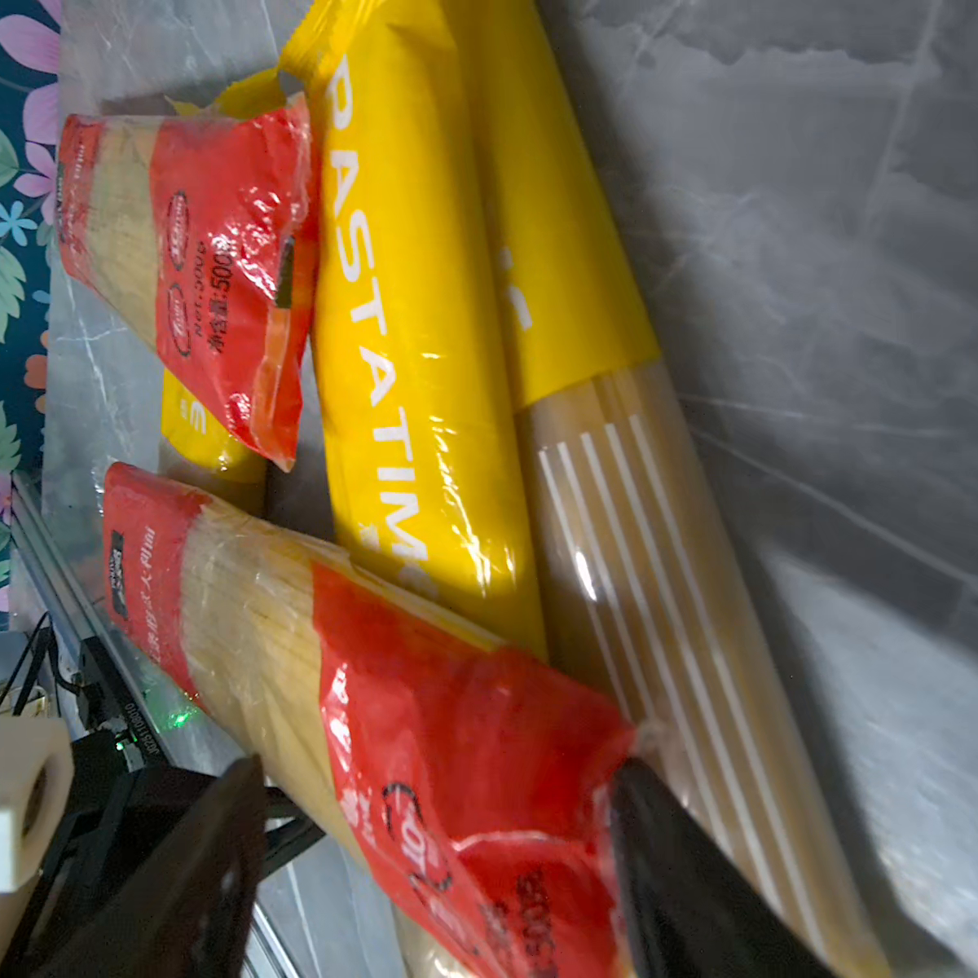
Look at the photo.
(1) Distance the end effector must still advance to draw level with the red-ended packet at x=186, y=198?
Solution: 11.4 centimeters.
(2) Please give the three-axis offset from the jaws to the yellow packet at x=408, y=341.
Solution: 0.3 centimeters left; 5.5 centimeters up; 6.6 centimeters forward.
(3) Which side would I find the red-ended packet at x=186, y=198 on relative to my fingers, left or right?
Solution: Left.
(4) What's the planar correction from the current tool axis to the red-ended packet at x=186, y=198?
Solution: 6.9 centimeters left; 8.3 centimeters up.
